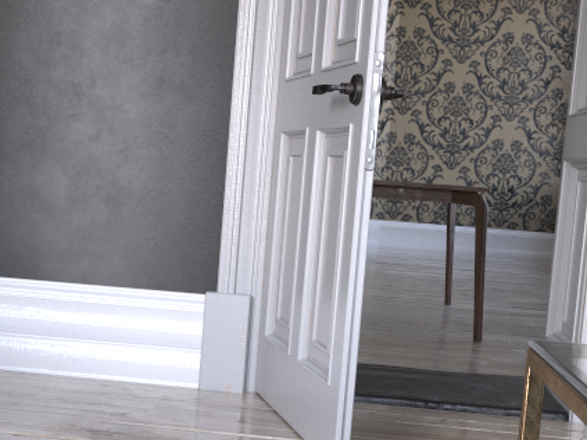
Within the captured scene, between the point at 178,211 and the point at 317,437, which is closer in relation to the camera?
the point at 317,437

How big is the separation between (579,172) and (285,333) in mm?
1445

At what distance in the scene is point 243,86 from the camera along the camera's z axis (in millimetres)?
4188

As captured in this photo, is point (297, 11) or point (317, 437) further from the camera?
point (297, 11)

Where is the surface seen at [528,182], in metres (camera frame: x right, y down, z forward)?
(2.43, -0.38, 13.19)

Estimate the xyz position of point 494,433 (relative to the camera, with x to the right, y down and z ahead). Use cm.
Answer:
(63, 67, 390)

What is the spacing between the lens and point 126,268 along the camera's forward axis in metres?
4.25

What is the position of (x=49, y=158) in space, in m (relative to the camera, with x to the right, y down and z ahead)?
(-0.85, -0.21, 4.25)

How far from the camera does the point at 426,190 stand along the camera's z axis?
6304mm

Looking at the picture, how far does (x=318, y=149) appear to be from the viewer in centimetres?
362

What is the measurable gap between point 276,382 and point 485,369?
1586mm

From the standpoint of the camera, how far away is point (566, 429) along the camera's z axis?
13.3ft

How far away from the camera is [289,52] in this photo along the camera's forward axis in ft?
13.4

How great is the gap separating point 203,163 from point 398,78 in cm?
917

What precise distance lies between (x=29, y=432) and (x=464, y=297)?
18.1 feet

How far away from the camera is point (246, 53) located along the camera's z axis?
419 centimetres

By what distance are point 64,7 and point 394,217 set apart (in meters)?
9.23

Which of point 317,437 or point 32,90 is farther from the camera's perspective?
point 32,90

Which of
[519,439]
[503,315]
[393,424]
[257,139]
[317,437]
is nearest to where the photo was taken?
[519,439]

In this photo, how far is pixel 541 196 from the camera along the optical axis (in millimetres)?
13188

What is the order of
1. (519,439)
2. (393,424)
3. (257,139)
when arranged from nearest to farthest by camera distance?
(519,439) → (393,424) → (257,139)

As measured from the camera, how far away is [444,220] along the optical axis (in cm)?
1323

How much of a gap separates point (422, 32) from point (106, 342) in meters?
9.46
